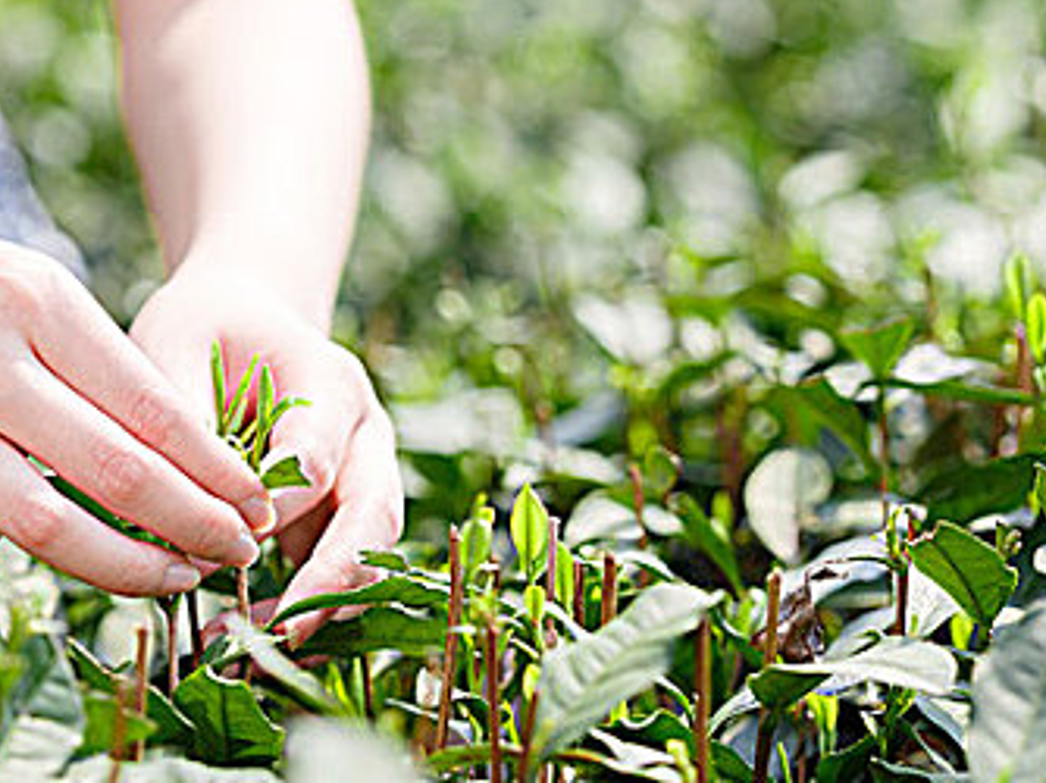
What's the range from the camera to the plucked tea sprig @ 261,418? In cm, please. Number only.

93.6

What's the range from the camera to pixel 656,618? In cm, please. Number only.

79.5

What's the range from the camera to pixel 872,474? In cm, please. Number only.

104.8

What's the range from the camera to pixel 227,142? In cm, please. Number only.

113.1

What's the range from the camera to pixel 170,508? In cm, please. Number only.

89.7

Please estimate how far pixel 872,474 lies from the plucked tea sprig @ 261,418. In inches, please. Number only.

9.3

